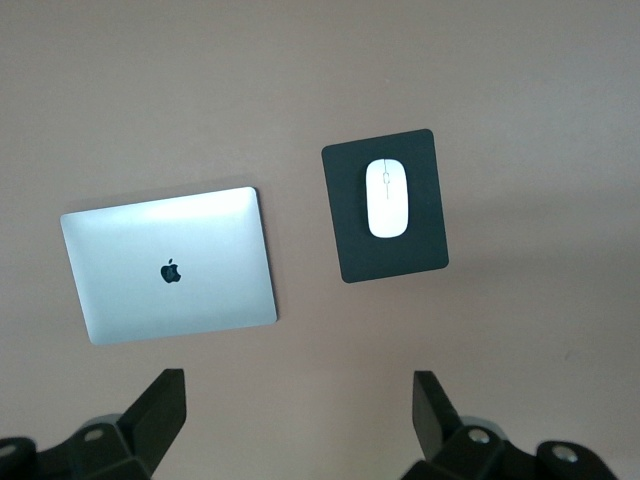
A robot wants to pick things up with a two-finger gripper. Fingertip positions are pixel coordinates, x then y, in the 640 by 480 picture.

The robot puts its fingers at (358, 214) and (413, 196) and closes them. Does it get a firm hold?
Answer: Yes

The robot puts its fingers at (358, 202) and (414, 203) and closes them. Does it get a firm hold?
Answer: Yes

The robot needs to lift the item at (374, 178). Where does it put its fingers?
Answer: [[358, 200], [411, 196]]

